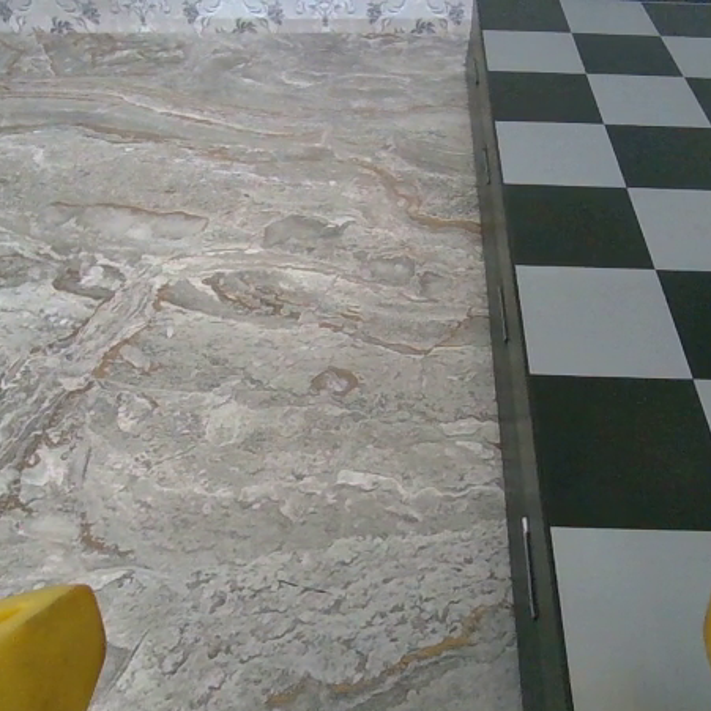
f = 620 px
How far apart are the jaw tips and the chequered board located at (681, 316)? 11.4cm
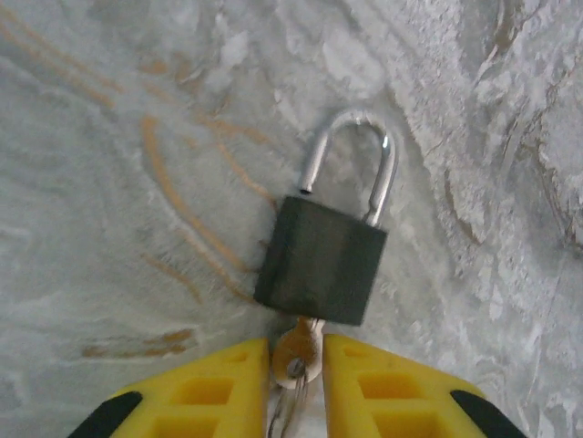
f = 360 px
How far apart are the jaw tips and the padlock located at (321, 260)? 2.6cm
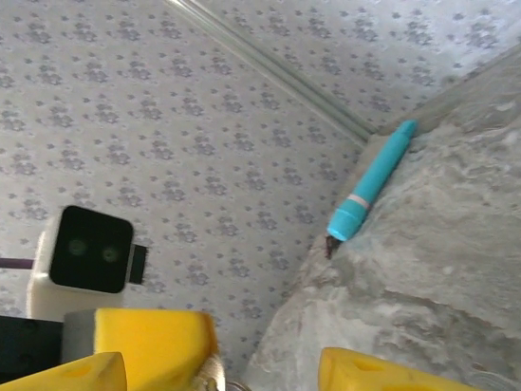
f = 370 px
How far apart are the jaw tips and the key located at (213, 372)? 2.4cm
